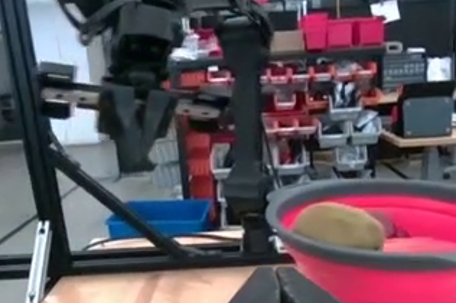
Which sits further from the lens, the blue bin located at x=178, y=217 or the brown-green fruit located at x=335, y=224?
The blue bin

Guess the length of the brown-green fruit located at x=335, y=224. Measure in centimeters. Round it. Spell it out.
Six centimetres

